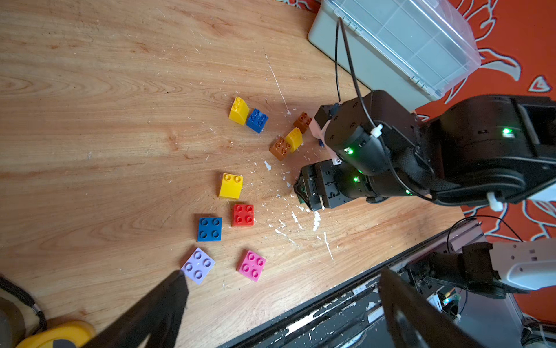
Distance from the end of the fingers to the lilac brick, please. 21.1 centimetres
